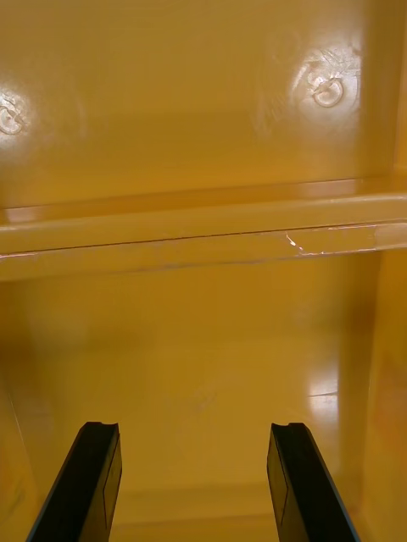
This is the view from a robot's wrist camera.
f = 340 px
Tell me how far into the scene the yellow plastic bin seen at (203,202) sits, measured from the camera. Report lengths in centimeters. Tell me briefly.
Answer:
The yellow plastic bin seen at (203,202) lies at roughly 19.3 cm from the camera.
